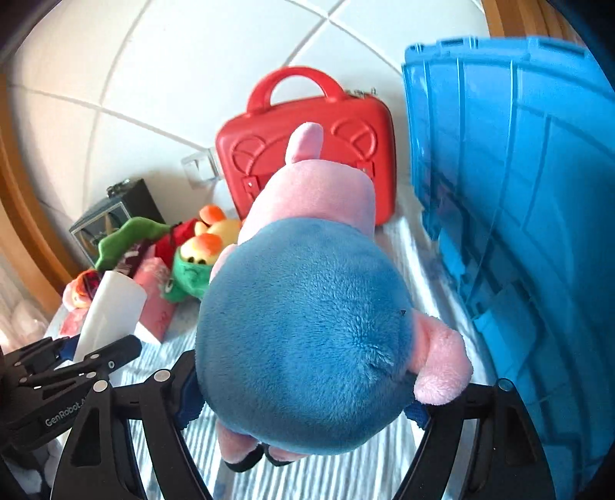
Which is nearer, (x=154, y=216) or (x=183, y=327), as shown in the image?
(x=183, y=327)

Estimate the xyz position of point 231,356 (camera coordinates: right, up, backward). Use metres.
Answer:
(-0.022, -0.030, -0.068)

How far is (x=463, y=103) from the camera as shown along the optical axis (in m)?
0.114

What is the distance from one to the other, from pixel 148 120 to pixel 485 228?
0.669 metres

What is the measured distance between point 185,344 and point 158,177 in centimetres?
45.3

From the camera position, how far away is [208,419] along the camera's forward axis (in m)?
0.222

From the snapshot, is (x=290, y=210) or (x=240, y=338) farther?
(x=290, y=210)

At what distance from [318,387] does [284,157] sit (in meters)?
0.339

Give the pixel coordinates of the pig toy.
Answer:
(307,330)

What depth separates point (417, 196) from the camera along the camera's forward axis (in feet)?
0.930

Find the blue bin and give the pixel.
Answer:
(519, 192)

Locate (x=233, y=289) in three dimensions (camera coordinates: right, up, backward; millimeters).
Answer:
(-23, -9, -76)

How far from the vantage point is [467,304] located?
18.0 cm

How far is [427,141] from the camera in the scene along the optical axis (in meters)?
0.205

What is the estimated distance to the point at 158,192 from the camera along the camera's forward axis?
1.788 feet

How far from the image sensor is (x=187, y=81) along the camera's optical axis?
14.65 inches

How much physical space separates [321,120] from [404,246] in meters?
0.234

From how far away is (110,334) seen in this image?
0.130 meters

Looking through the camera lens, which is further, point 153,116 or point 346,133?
point 153,116
